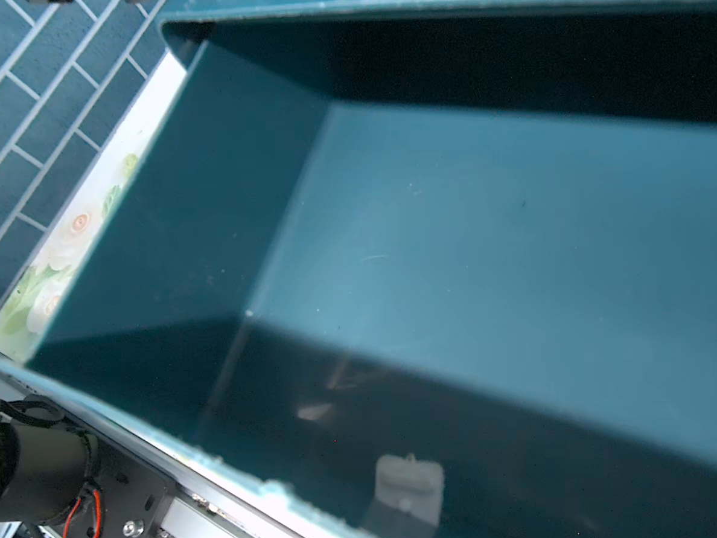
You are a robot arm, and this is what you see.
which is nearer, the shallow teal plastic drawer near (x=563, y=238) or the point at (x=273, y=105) The shallow teal plastic drawer near (x=563, y=238).
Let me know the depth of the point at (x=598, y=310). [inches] 4.2 inches.
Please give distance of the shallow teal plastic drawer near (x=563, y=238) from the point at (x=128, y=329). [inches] 5.0 inches.
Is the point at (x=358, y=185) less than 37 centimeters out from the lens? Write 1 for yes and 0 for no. 1
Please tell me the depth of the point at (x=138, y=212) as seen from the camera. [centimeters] 11.7 centimeters.
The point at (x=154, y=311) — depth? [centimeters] 12.6 centimeters.
